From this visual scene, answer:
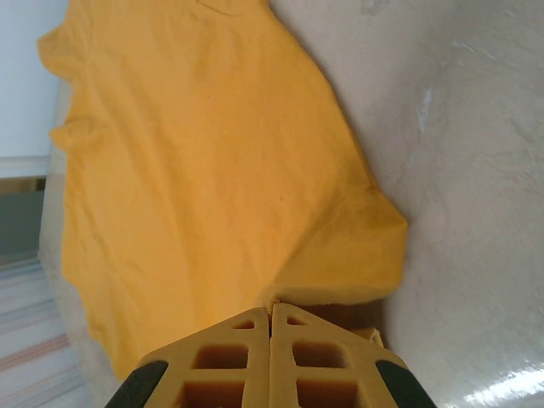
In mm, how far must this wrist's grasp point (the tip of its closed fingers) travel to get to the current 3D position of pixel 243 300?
223

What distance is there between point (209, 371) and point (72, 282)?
75.1cm

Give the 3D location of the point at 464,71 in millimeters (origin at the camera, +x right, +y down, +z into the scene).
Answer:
(98, -65, 167)

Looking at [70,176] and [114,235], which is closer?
[114,235]

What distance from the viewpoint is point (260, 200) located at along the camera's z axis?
10.81 inches

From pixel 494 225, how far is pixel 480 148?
0.040m

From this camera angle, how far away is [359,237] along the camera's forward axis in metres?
0.191

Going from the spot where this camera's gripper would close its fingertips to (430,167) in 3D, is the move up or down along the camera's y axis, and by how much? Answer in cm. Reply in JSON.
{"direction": "up", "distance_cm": 5.3}

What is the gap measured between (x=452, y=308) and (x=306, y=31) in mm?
197

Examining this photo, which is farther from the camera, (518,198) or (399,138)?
(399,138)

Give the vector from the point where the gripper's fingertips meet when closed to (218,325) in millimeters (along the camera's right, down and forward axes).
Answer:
(-13, -5, -15)

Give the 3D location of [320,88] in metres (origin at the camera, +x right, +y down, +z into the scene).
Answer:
(0.034, -0.076, 0.224)

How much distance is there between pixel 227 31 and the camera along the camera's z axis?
0.908 feet

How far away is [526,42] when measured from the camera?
149 mm

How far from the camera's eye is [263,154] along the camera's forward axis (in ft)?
0.878

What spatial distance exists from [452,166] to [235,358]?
15.6 centimetres

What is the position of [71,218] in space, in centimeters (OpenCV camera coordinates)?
(-37.3, 3.0, 62.6)

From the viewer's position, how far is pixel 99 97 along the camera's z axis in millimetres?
467

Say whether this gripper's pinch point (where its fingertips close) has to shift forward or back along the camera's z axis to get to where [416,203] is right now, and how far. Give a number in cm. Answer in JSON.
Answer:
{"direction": "forward", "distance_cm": 9.9}

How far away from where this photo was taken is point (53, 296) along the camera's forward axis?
82.9cm

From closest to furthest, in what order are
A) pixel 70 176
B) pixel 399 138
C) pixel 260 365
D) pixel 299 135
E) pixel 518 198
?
1. pixel 260 365
2. pixel 518 198
3. pixel 399 138
4. pixel 299 135
5. pixel 70 176

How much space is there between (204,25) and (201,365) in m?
0.299

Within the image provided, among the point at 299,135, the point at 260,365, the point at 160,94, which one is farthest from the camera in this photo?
the point at 160,94

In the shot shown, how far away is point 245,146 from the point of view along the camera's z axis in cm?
28.0

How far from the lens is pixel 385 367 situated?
2.44 inches

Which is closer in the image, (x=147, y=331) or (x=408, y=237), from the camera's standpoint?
(x=408, y=237)

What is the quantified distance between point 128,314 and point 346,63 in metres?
0.465
